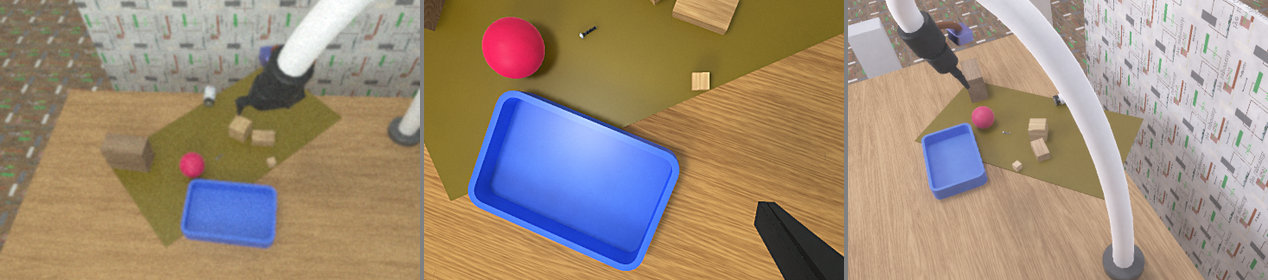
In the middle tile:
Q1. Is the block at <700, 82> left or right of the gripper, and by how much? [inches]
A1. 3.6 in to the right, roughly.

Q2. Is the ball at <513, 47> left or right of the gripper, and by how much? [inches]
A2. 4.2 in to the left, roughly.

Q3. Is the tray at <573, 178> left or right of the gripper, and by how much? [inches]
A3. 2.2 in to the left, roughly.

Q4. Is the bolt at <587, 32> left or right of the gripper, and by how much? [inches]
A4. 1.4 in to the left, roughly.

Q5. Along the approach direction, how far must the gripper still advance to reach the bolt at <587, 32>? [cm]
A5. Around 33.8 cm to go.

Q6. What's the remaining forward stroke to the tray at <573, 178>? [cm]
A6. 28.9 cm.

